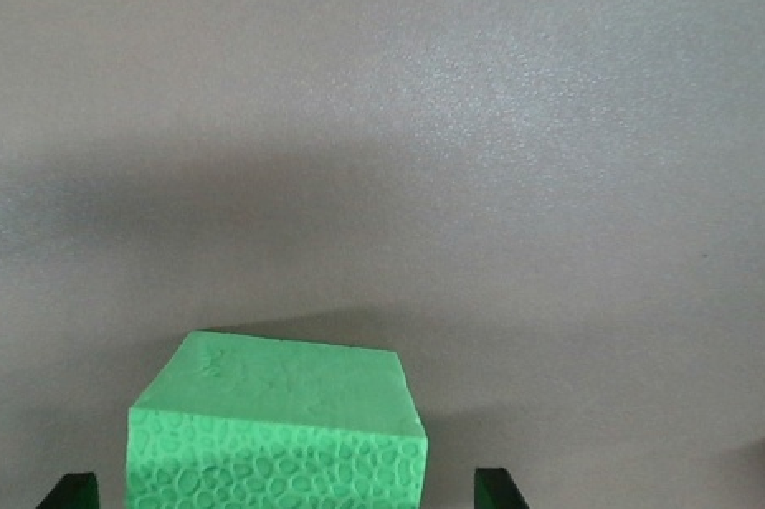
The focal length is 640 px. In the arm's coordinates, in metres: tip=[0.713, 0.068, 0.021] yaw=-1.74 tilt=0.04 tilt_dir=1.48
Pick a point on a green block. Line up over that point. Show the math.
Green block: at (276, 451)
Spot straight below the gripper: (287, 481)
Gap right in the image ≈ 0.002 m
Gap up in the image ≈ 0.024 m
Image right, in the arm's axes = (cos(yaw), sin(yaw)) = (cos(-1.74), sin(-1.74)) = (-0.168, -0.986)
Image up, in the arm's axes = (-sin(yaw), cos(yaw)) = (0.986, -0.168)
Move = gap right * image right + gap up * image up = 0.002 * (-0.168, -0.986) + 0.024 * (0.986, -0.168) = (0.023, -0.006) m
Target = tip + move = (0.713, 0.068) + (0.023, -0.006) = (0.736, 0.062) m
Distance to move = sqrt(0.023^2 + (-0.006)^2) = 0.024 m
Already lined up (within 0.02 m)? 0.024 >= 0.02, so no
